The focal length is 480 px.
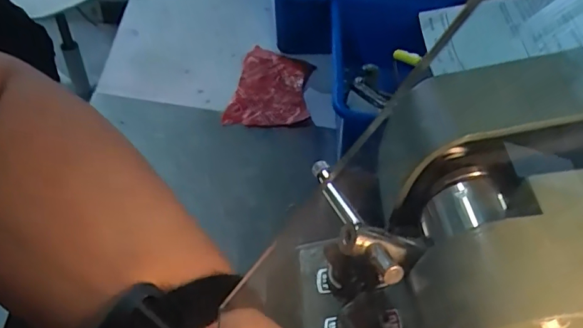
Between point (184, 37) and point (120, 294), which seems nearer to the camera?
point (120, 294)

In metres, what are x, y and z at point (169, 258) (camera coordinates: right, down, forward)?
(-0.050, 0.039, 0.199)

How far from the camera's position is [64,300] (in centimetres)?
19.2

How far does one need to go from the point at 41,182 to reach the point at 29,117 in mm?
46

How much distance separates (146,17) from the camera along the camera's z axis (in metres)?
0.65

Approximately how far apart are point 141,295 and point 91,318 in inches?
0.86

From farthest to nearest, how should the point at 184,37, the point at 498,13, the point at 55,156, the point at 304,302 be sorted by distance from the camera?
the point at 184,37 → the point at 498,13 → the point at 55,156 → the point at 304,302

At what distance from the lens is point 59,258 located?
0.660ft

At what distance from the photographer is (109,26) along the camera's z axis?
2.08 meters

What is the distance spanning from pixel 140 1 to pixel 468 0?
1.363ft

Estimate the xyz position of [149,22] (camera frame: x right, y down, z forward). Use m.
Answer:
(-0.191, -0.189, 0.648)

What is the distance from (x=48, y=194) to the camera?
0.21 m

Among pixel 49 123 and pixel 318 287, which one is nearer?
pixel 318 287

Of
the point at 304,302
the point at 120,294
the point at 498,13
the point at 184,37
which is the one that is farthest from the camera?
the point at 184,37

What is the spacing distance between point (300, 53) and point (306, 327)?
300mm

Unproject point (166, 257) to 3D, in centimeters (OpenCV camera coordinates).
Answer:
(-5.1, 3.8, 19.9)

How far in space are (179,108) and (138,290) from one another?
22.8cm

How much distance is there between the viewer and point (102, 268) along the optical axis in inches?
7.70

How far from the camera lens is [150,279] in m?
0.19

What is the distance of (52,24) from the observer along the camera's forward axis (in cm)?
169.3

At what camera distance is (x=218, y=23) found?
0.59 meters

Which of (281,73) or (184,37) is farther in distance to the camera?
(184,37)

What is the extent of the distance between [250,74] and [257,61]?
0.052ft
